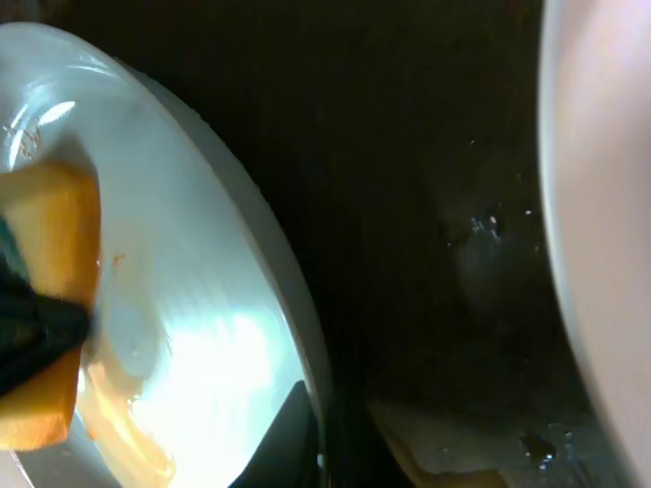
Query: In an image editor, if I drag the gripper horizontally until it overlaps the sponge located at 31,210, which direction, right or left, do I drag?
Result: left
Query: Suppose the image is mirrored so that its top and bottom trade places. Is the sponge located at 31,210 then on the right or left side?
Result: left
